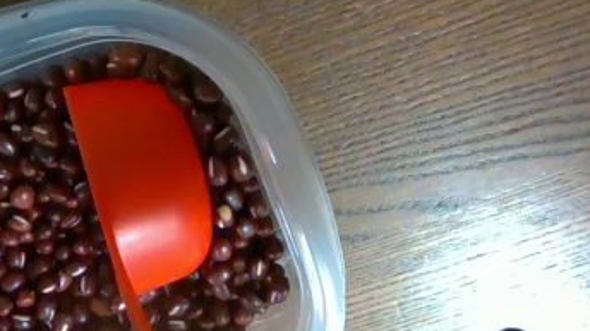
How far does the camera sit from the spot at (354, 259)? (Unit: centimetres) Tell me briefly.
From the viewpoint of this photo, the spot at (354, 259) is 21.2cm away.
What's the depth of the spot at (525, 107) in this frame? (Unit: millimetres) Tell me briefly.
From the lens, the spot at (525, 107) is about 205mm away.
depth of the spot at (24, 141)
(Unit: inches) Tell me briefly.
The spot at (24, 141) has a depth from the camera of 5.6in.
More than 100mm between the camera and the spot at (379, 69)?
Yes
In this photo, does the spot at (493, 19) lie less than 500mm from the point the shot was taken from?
Yes
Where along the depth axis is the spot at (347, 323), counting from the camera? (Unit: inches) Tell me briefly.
The distance between the lens and the spot at (347, 323) is 8.6in.
